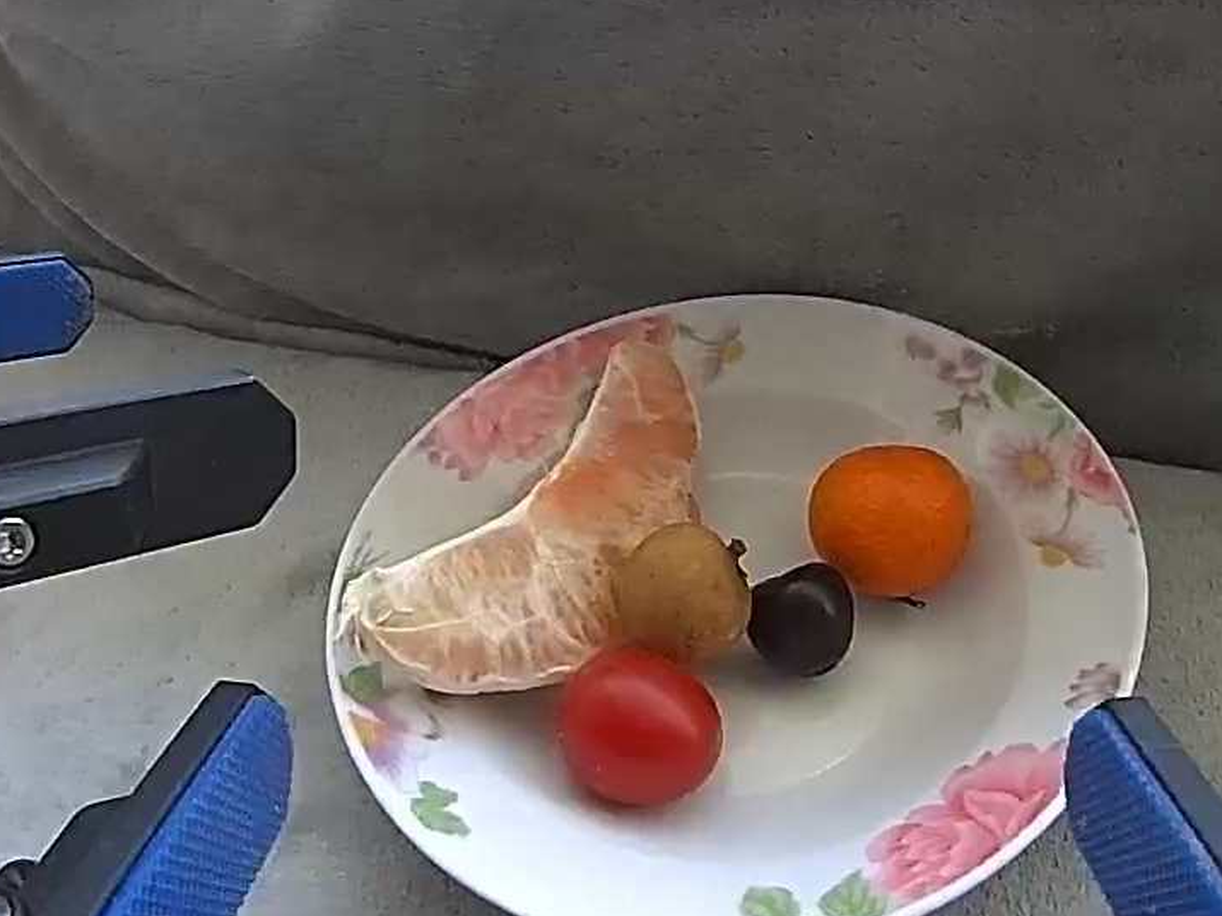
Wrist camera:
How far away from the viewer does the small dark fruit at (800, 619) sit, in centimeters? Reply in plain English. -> The small dark fruit at (800, 619) appears at a camera distance of 21.8 centimeters.
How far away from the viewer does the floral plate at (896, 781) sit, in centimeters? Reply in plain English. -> The floral plate at (896, 781) appears at a camera distance of 19.6 centimeters.
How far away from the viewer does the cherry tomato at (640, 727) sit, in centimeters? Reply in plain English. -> The cherry tomato at (640, 727) appears at a camera distance of 19.6 centimeters.
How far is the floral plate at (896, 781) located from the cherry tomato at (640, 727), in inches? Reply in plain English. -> Measured point to point, the floral plate at (896, 781) and the cherry tomato at (640, 727) are 2.0 inches apart.
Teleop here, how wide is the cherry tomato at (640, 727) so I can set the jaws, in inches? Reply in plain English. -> The span of the cherry tomato at (640, 727) from edge to edge is 1.3 inches.
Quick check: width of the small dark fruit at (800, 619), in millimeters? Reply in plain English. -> The small dark fruit at (800, 619) measures 22 millimeters across.
